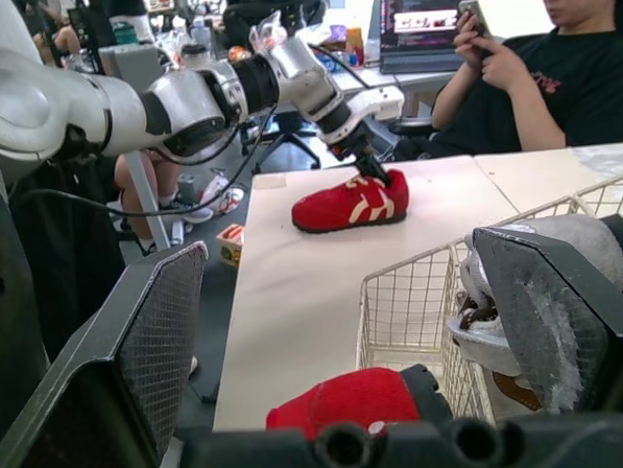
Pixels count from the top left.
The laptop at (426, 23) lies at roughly 134.5 cm from the camera.
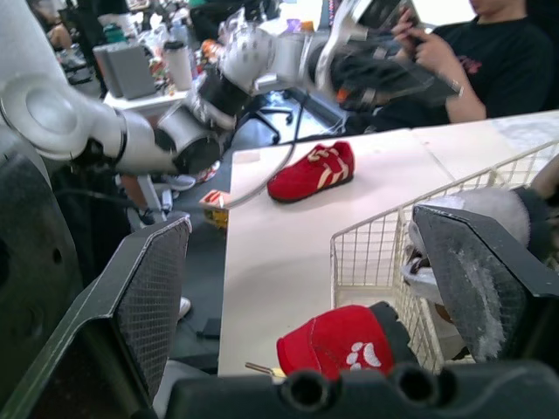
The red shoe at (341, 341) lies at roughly 18.1 cm from the camera.
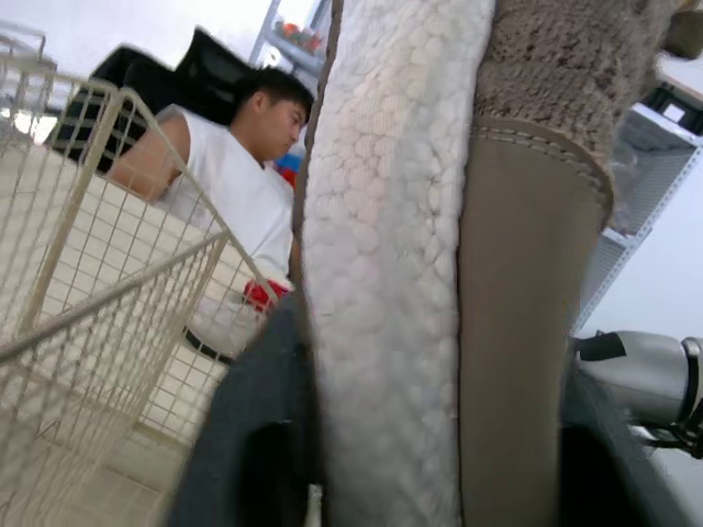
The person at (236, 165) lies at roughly 104.3 cm from the camera.
